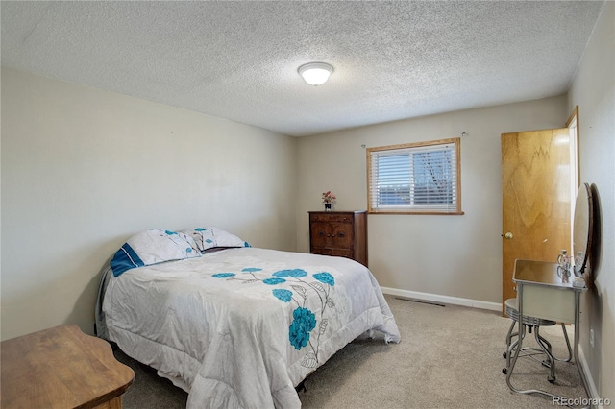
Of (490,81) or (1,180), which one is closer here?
(1,180)

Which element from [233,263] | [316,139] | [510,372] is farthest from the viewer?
[316,139]

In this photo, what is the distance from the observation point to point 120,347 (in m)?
2.46

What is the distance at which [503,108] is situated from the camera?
3580 millimetres

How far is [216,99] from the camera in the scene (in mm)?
3258

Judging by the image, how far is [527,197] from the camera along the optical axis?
127 inches

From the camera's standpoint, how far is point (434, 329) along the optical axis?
3115 mm

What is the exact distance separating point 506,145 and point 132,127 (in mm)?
3887

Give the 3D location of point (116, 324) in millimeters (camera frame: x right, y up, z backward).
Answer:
(-1527, -958, -2502)

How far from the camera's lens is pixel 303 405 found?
2008 mm

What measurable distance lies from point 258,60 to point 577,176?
303 centimetres

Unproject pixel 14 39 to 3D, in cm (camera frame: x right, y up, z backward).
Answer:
(-189, 107, -202)

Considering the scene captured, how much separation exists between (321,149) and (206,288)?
133 inches

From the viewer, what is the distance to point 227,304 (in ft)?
6.01

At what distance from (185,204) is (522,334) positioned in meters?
3.33

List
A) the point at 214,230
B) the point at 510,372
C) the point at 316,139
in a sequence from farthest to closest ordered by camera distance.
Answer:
the point at 316,139
the point at 214,230
the point at 510,372

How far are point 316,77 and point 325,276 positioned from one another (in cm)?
157

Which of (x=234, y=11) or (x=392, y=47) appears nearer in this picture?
(x=234, y=11)

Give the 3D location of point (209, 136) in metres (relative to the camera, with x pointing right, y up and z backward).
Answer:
(-1.21, 0.84, -3.86)

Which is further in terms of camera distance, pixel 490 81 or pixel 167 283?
pixel 490 81

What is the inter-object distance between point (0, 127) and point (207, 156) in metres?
1.83

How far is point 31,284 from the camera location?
2.48 metres

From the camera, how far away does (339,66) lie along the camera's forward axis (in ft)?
8.20
